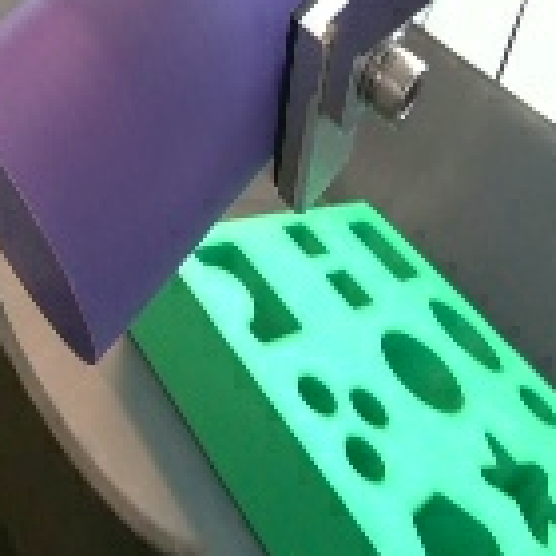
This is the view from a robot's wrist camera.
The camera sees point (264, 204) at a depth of 54.3 centimetres.
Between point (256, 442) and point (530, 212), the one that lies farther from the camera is point (530, 212).
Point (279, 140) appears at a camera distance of 12.6 centimetres.
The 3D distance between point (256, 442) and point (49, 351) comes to 11.3 centimetres.
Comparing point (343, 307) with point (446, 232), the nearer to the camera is point (343, 307).
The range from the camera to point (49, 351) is 31.7 centimetres.
